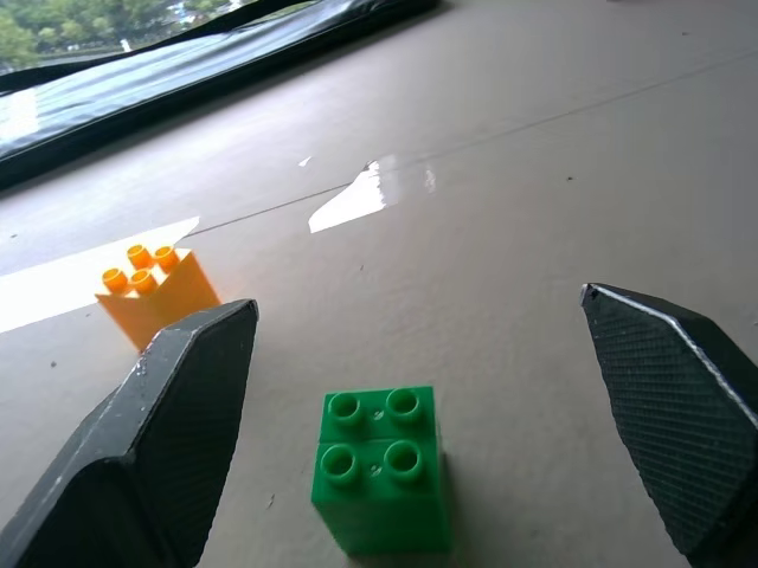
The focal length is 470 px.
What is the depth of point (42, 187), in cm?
39.5
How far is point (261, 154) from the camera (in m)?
0.357
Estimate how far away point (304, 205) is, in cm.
28.8
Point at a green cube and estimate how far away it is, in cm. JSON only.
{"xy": [377, 496], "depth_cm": 10.5}
